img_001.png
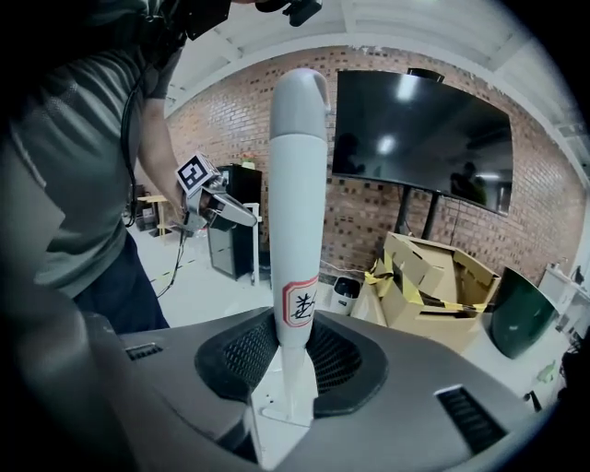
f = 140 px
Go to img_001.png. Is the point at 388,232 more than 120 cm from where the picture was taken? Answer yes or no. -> no
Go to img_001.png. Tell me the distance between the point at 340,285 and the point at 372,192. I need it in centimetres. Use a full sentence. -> Taking depth into account, the point at 340,285 and the point at 372,192 are 85.6 cm apart.
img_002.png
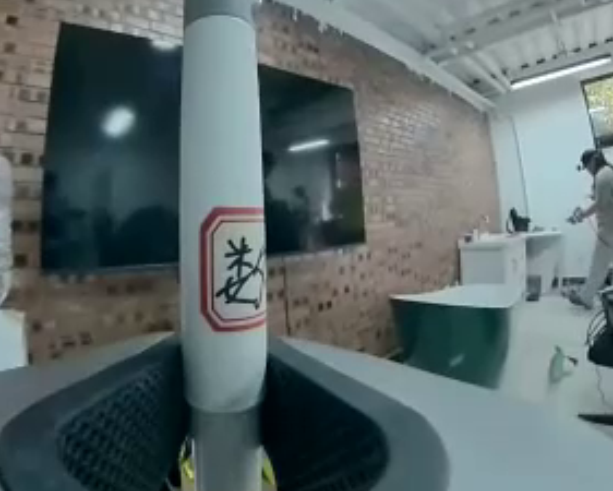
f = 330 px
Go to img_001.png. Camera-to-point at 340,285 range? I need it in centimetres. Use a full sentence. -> The point at 340,285 appears at a camera distance of 117.0 cm.
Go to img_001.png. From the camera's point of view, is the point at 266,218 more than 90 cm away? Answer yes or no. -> yes
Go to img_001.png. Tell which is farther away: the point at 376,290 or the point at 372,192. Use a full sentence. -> Of the point at 376,290 and the point at 372,192, the more distant from the viewpoint is the point at 372,192.
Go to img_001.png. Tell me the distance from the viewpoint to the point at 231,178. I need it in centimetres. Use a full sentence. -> Seen from the camera, the point at 231,178 lies at a depth of 104.8 cm.
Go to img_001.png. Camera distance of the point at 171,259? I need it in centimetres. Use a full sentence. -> The distance from the camera to the point at 171,259 comes out to 146.7 cm.
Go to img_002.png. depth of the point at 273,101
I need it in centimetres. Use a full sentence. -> The point at 273,101 lies at roughly 116.4 cm from the camera.
